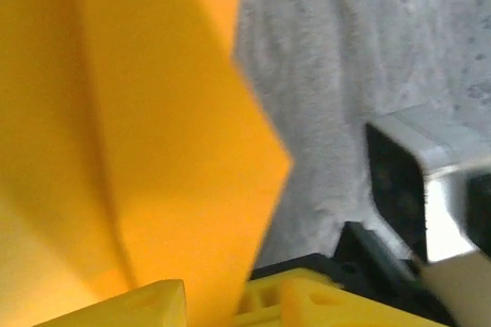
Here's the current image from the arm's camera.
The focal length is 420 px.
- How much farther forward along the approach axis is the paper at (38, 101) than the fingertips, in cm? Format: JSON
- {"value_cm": 1.9}
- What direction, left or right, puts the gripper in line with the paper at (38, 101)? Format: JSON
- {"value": "left"}
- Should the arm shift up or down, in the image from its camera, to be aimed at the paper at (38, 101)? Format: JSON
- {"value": "up"}
